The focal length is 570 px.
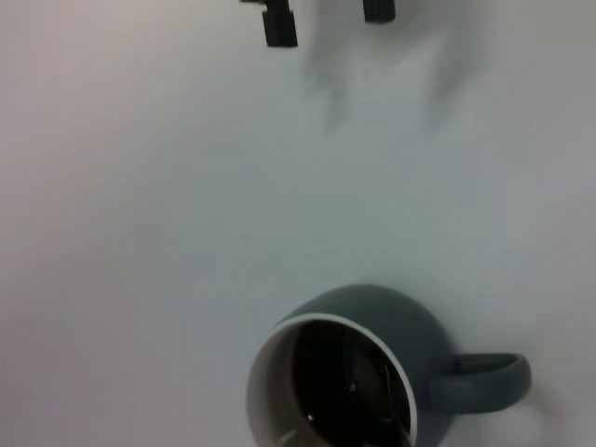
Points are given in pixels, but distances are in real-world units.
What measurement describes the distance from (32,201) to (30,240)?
0.094 ft

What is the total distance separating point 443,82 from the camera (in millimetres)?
273

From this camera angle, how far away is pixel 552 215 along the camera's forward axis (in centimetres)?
25.6

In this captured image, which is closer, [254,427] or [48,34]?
[254,427]

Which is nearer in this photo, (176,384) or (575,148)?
(575,148)

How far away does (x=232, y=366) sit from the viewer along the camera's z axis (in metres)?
0.341

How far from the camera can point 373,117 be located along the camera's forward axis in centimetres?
28.8

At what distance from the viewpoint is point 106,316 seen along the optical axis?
15.18 inches

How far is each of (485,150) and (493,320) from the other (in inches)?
3.17

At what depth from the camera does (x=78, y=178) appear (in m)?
0.392

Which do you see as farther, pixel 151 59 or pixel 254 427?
pixel 151 59

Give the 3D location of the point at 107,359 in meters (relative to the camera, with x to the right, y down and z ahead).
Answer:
(-0.125, 0.091, 0.388)

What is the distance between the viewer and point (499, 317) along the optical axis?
26.9 cm

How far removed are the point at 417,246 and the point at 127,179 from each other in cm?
19.6

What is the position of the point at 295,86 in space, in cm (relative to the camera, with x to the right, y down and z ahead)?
(0.2, -7.6, 30.9)

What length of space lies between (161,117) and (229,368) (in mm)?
160

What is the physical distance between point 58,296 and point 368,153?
0.250 meters

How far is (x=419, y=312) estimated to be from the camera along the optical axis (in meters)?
0.280

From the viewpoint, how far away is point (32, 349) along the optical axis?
42.0 cm

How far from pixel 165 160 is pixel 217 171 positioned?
40 millimetres

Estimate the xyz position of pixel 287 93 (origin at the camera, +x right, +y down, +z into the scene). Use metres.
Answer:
(-0.002, -0.073, 0.311)
